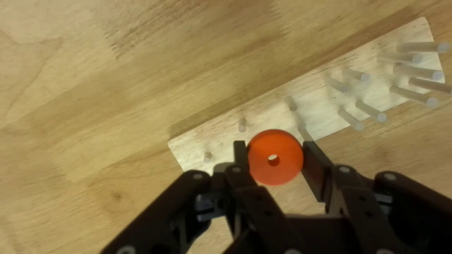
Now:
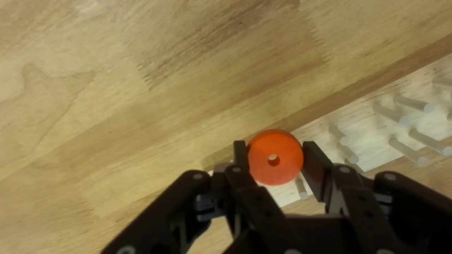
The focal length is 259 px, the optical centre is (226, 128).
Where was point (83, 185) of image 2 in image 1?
[54, 151]
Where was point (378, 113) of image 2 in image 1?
[329, 85]
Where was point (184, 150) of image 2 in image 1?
[152, 118]
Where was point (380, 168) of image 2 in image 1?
[330, 138]
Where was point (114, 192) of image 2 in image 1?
[85, 158]
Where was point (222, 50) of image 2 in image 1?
[186, 20]
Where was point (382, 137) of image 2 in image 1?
[332, 107]
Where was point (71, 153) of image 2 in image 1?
[42, 120]
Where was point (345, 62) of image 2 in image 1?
[301, 36]
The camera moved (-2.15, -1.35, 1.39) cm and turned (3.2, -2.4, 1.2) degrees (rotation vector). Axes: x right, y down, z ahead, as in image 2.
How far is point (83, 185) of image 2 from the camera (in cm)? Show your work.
Match in image 1: (54, 151)
Lens distortion: small
With the camera's turn undone = (54, 151) rotated by (-3.2, 2.4, -1.2) degrees = (69, 168)
Shift in y = 168 - 185 = -17 px
Pixels from centre = 168 - 128 = 40 px
Depth = (focal length · move down - pixels from centre · move ahead) / shift = (259 · (-1.35) - 40 · 1.39) / (-17) = (-349.65 - 55.6) / (-17) = -405.25 / (-17) = 23.8 cm
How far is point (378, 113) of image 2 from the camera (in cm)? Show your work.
Match in image 1: (329, 85)
Lens distortion: small
With the camera's turn undone = (329, 85) rotated by (-3.2, 2.4, -1.2) degrees = (340, 97)
Shift in x = 340 - 378 = -38 px
Pixels from centre = 340 - 226 = 114 px
Depth = (focal length · move right - pixels from centre · move ahead) / shift = (259 · (-2.15) - 114 · 1.39) / (-38) = (-556.85 - 158.46) / (-38) = -715.31 / (-38) = 18.8 cm
